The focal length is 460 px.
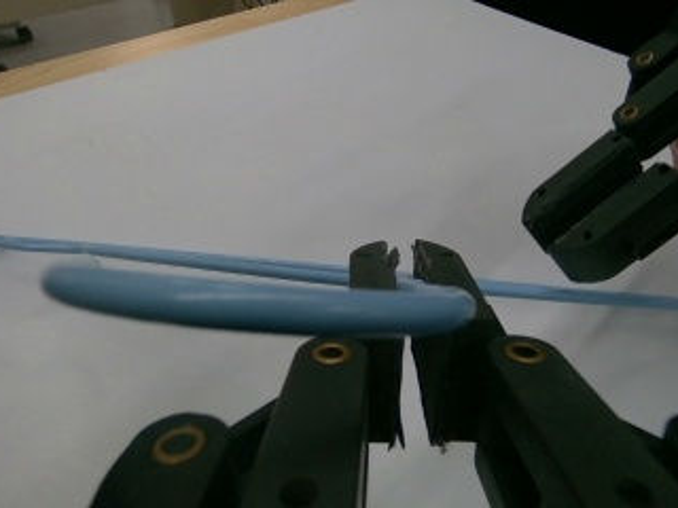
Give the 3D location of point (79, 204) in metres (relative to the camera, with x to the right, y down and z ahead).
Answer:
(-0.147, -0.028, 0.264)

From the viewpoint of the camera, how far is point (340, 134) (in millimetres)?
320

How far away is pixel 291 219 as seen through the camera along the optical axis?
0.259 meters

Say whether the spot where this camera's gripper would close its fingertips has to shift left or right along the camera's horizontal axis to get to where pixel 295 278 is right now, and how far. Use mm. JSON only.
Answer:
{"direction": "left", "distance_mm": 35}

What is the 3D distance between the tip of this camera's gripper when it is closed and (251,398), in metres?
0.102

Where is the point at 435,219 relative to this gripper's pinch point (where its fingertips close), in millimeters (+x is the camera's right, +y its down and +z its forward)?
(42, -28, 149)

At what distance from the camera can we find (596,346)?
0.673 ft

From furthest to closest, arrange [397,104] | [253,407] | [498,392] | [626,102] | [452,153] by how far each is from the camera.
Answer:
[397,104] → [452,153] → [253,407] → [626,102] → [498,392]

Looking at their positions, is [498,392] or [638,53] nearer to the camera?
[498,392]

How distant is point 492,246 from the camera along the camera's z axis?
248mm

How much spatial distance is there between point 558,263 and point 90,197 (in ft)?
0.818

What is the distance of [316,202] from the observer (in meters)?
0.270

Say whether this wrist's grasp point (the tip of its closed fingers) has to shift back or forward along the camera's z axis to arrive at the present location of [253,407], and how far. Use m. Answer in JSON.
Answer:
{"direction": "forward", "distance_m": 0.071}

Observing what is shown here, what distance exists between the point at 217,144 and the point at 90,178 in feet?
0.260

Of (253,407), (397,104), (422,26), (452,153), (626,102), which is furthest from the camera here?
(422,26)

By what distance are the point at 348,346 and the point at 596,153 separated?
12.0 cm

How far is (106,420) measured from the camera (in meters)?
0.179

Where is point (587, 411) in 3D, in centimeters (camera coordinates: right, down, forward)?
(3.2, 2.0, 5.8)

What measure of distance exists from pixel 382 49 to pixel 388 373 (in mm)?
399

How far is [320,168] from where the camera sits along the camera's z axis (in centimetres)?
29.3

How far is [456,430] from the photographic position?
0.082m

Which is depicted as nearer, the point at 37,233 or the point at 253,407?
the point at 253,407

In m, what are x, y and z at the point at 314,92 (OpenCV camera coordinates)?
(-0.019, -0.126, 0.359)

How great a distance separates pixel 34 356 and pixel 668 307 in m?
0.293

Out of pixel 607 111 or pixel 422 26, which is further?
pixel 422 26

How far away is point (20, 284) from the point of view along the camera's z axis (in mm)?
224

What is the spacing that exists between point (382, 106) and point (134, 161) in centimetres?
17.9
